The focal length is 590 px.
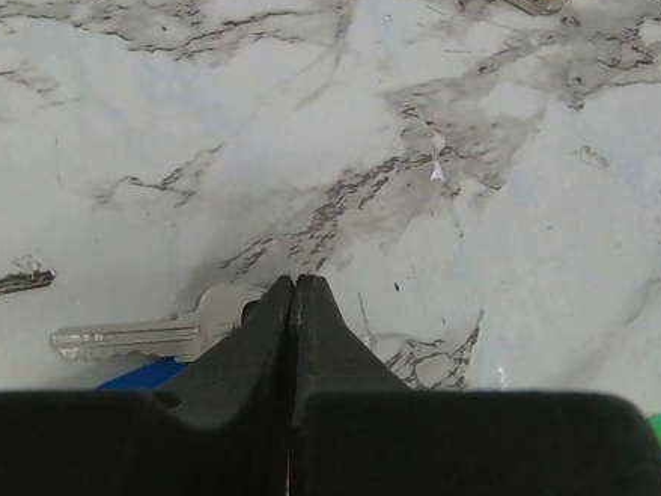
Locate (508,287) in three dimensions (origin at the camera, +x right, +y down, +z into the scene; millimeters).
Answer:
(54, 12, 181)

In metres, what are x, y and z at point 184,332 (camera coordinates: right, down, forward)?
(-0.036, 0.021, 0.146)

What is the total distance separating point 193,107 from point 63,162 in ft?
0.114

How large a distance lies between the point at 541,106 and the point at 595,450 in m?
0.179

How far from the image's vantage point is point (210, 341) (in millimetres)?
147

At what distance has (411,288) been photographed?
17.0cm

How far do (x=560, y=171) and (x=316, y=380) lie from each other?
0.142 m

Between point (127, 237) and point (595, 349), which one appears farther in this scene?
point (595, 349)

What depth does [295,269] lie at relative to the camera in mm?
158

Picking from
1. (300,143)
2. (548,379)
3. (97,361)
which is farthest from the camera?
(548,379)

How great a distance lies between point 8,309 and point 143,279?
30 mm

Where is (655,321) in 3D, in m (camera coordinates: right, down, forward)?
(0.110, 0.025, 0.201)

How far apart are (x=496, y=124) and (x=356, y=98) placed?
48 mm

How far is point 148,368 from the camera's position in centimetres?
14.2

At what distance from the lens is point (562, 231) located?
0.191 metres

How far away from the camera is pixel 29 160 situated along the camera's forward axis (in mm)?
137

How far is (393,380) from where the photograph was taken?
0.275 feet

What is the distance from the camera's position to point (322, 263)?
0.161m

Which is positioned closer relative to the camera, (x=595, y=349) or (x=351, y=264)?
(x=351, y=264)

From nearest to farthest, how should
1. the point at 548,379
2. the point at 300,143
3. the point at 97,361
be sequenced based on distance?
the point at 97,361
the point at 300,143
the point at 548,379

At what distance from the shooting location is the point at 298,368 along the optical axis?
0.289ft

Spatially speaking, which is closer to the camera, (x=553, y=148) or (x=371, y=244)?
(x=371, y=244)

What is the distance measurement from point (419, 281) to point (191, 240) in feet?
0.214
